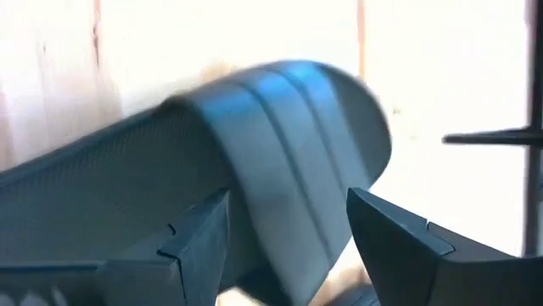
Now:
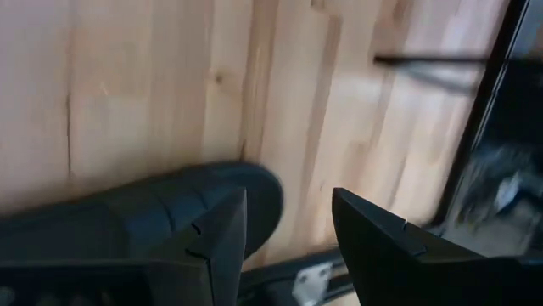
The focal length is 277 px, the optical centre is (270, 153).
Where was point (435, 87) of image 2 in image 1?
[494, 145]
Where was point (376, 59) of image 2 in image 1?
[447, 142]
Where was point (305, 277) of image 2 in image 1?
out of view
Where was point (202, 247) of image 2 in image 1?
on the gripper
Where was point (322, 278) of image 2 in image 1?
out of view
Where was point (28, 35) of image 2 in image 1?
hidden
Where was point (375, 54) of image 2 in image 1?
[446, 138]
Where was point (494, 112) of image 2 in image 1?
out of view
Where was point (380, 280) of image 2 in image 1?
on the gripper
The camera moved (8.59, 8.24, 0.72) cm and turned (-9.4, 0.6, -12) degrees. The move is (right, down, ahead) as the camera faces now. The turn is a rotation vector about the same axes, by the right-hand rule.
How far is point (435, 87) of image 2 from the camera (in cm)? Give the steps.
Match in image 1: (494, 145)
Lens distortion: small
Without the rotation = (494, 145) rotated by (9.4, -0.6, 12) degrees = (492, 146)
Parallax in y = 146 − 87 = 59 px
Pixels from centre = 146 − 153 = -7 px
Depth = (focal length × move down − pixels from centre × move ahead) ÷ parallax = (277 × 8.24 − (-7) × 0.72) ÷ 59 = (2282.48 − (-5.04)) ÷ 59 = 2287.52 ÷ 59 = 38.8 cm
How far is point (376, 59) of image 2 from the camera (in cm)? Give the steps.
Match in image 1: (447, 142)
Lens distortion: small
Without the rotation = (447, 142) rotated by (9.4, -0.6, 12) degrees = (448, 134)
Parallax in y = 134 − 59 = 75 px
Pixels from centre = 134 − 153 = -19 px
Depth = (focal length × move down − pixels from centre × move ahead) ÷ parallax = (277 × 8.24 − (-19) × 0.72) ÷ 75 = (2282.48 − (-13.68)) ÷ 75 = 2296.16 ÷ 75 = 30.6 cm
